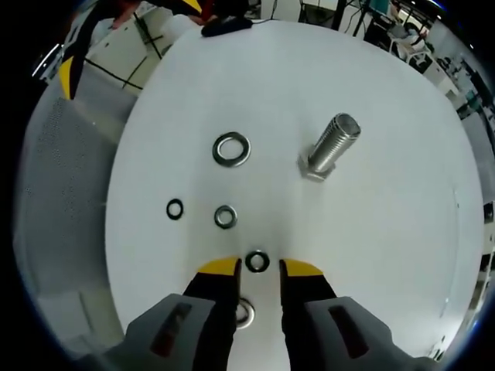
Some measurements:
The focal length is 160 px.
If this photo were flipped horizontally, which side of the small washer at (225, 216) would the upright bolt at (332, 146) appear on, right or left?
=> Left
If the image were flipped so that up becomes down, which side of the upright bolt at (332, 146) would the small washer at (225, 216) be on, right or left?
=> Left
